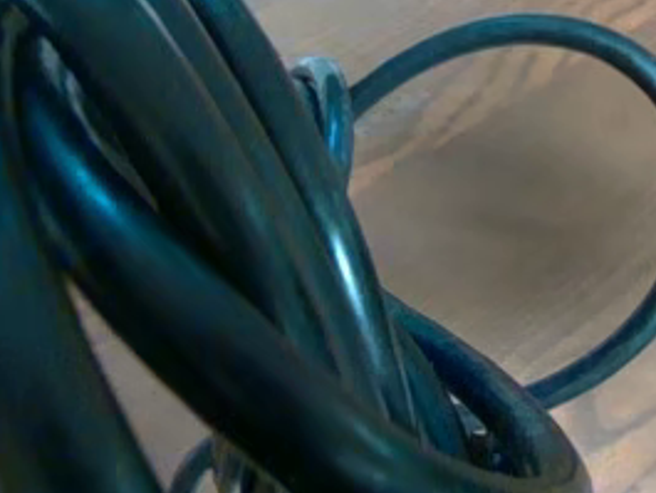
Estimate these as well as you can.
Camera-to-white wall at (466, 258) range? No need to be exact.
not in view
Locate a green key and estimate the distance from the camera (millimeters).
not in this picture
